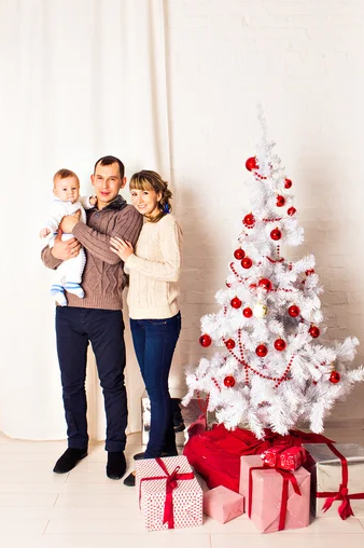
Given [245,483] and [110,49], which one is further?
[110,49]

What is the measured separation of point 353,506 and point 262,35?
7.42ft

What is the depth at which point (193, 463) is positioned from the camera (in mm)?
2631

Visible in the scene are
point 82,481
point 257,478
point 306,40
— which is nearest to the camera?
point 257,478

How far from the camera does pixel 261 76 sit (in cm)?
312

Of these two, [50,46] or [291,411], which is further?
[50,46]

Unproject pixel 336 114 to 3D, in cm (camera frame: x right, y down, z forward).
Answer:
(80, -83, 315)

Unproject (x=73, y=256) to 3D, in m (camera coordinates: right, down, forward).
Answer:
(-0.48, -0.08, 2.69)

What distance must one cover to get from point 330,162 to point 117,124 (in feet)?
3.66

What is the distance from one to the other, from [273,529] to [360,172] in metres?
1.86

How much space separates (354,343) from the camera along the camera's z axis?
260cm

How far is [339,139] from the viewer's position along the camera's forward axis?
125 inches

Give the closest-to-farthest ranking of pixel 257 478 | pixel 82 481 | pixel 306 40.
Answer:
pixel 257 478 < pixel 82 481 < pixel 306 40

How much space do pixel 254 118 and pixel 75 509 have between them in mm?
2046

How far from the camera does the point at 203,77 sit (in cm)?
313

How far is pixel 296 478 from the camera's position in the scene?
224 cm

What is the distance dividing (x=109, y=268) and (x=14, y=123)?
963mm

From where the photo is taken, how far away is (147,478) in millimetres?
2301

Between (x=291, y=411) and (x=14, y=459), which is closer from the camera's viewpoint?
(x=291, y=411)

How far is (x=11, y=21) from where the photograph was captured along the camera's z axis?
3.04 metres

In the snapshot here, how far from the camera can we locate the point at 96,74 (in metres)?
3.05

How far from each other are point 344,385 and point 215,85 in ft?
5.36

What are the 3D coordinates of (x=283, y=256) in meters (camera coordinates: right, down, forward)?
(0.53, -0.09, 3.18)
